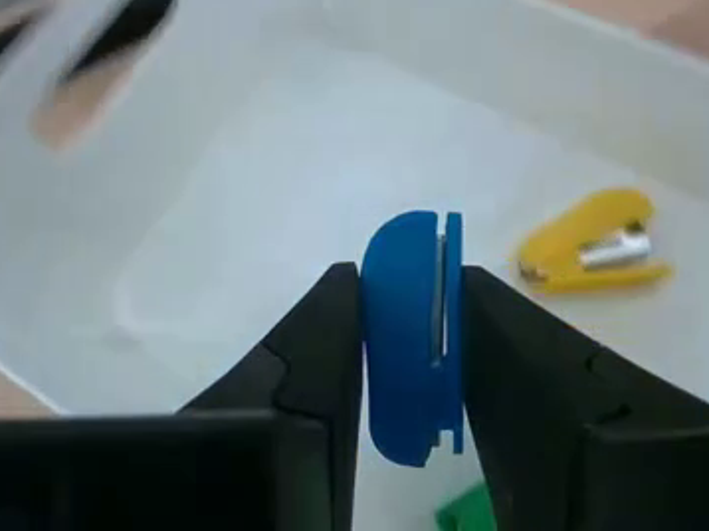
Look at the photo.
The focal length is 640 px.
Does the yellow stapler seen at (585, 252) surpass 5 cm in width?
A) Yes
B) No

B)

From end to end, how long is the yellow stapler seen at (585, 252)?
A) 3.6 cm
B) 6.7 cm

A)

